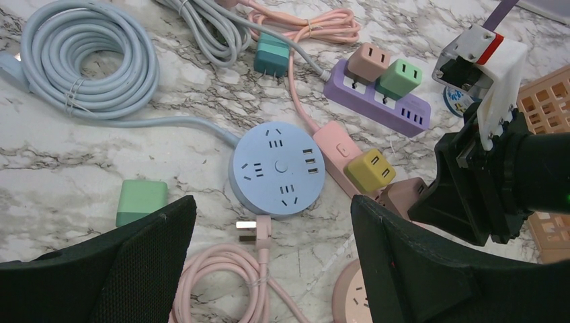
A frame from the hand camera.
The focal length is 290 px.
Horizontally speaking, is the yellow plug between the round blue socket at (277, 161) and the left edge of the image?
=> no
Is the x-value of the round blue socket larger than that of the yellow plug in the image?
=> no
